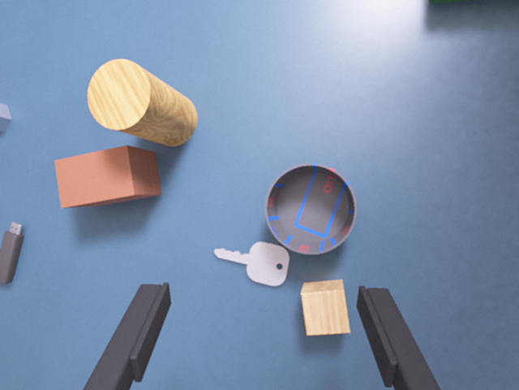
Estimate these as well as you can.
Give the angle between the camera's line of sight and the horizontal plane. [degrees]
78
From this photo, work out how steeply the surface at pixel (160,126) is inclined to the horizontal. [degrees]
90
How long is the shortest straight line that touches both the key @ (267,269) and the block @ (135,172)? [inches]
2.0
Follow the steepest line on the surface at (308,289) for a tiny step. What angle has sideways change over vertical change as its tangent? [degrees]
1
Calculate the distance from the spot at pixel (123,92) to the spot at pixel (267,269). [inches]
4.8
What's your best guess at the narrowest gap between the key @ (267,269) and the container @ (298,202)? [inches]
0.3
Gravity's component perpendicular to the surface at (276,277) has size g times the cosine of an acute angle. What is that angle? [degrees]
0
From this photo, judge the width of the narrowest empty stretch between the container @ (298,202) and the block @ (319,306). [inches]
0.8
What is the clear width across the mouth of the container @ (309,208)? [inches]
1.7
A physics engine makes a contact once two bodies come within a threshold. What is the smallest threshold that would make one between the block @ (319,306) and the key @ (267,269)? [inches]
0.4
